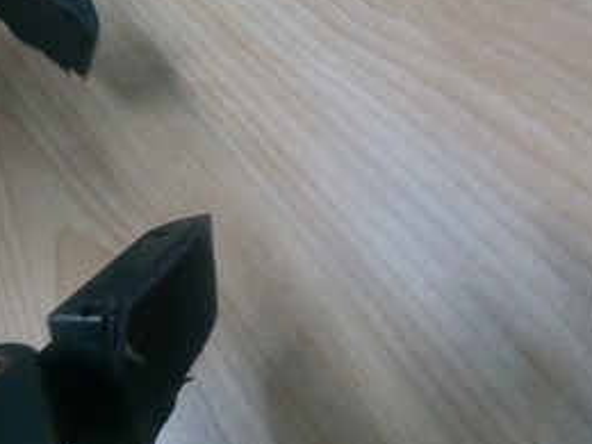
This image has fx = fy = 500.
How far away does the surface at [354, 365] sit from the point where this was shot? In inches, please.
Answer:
I'd say 4.6 inches.
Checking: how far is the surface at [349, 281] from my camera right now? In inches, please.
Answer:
5.0 inches.
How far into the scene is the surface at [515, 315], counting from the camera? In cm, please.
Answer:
11.7 centimetres.
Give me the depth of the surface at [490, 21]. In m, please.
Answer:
0.170 metres.
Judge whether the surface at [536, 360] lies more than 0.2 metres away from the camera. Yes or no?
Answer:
No.
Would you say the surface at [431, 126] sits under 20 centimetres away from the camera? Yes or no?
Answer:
Yes.
